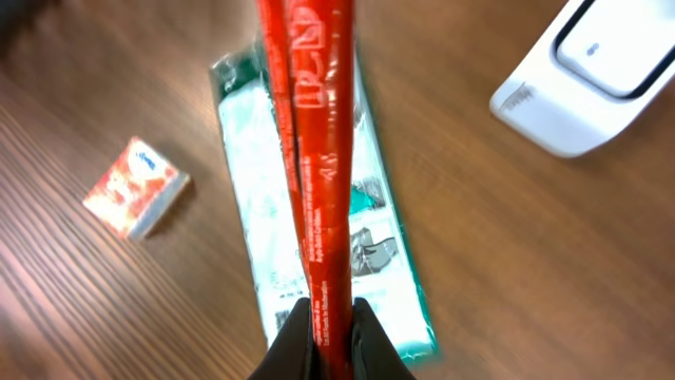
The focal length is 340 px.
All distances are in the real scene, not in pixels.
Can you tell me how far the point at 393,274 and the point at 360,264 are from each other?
0.030 meters

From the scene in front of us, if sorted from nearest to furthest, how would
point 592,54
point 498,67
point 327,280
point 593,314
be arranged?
point 327,280, point 592,54, point 593,314, point 498,67

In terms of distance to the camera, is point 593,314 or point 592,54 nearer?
point 592,54

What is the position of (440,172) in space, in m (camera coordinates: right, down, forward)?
(0.095, -0.015, 0.306)

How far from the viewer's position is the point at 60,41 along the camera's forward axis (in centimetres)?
34.3

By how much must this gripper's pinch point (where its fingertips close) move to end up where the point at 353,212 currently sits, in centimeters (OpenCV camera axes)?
(1.7, -1.4, 20.7)

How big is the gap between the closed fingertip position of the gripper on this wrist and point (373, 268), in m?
0.206

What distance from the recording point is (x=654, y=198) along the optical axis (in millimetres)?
295

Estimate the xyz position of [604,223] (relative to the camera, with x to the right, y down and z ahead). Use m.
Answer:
(0.234, 0.030, 0.293)

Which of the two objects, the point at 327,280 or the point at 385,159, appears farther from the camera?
the point at 385,159

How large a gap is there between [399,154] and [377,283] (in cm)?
11.5

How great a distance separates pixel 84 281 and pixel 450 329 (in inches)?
12.84

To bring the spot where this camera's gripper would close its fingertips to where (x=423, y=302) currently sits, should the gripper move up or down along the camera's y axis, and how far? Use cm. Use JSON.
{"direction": "down", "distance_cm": 6.1}

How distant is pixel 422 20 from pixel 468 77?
0.238 feet

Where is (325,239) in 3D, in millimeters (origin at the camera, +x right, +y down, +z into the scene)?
(-2, 10, 68)

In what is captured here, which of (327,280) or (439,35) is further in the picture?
(439,35)

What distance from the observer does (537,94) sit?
26.2 centimetres

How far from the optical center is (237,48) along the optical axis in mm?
334

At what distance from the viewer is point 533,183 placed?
30.1 cm

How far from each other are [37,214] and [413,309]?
0.356m

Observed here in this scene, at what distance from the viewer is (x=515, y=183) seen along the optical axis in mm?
302

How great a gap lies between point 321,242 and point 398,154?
253 mm

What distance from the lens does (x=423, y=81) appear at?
32.0 centimetres

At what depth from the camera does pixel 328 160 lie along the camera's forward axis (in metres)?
0.062

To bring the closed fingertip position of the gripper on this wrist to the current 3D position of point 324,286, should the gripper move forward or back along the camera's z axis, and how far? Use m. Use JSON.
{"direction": "back", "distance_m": 0.023}

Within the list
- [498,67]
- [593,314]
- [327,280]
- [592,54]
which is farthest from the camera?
[498,67]

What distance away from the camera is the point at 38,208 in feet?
1.044
